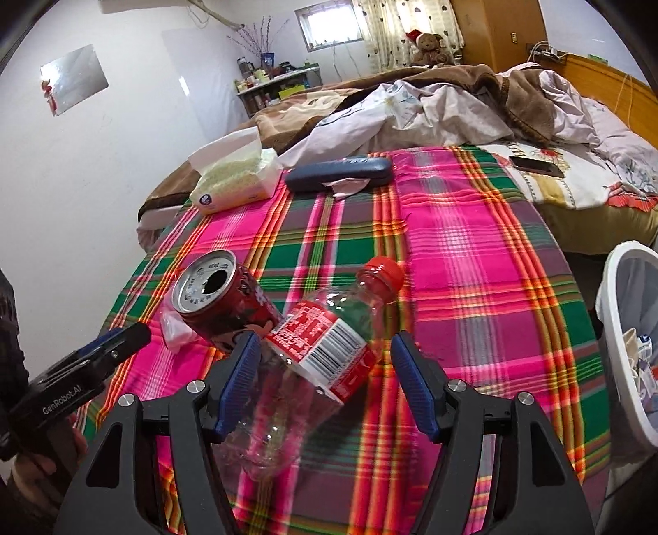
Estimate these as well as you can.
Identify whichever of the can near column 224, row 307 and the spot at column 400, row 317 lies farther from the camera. The spot at column 400, row 317.
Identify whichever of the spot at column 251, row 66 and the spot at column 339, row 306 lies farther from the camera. The spot at column 251, row 66.
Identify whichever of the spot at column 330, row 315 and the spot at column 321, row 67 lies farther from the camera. The spot at column 321, row 67.
